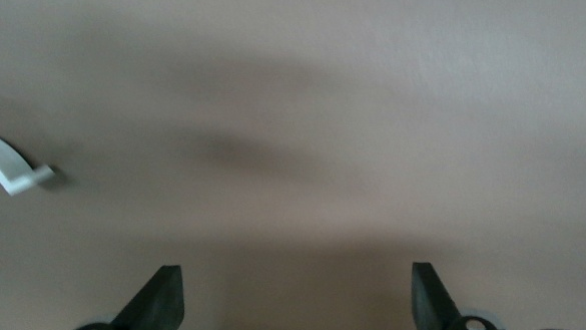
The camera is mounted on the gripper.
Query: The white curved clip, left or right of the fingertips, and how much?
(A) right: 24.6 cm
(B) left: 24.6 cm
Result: B
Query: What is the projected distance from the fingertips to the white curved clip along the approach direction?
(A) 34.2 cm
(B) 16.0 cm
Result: B
